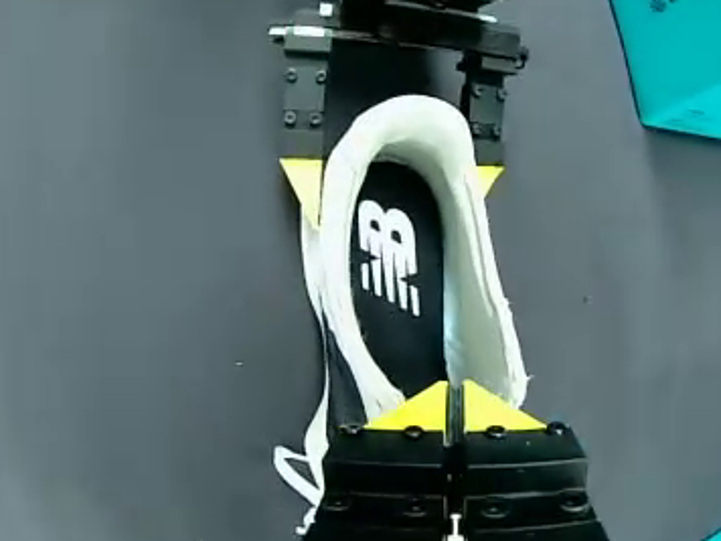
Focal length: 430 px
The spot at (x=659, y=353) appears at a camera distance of 0.267 meters.
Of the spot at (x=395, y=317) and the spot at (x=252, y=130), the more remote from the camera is the spot at (x=252, y=130).
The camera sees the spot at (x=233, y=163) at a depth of 0.249 meters.
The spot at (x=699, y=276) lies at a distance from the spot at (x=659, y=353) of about 0.080 meters.
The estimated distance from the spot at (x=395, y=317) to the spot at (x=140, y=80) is 0.232 meters.
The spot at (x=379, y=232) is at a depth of 0.217 meters.
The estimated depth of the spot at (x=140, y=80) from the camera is 0.246 meters.
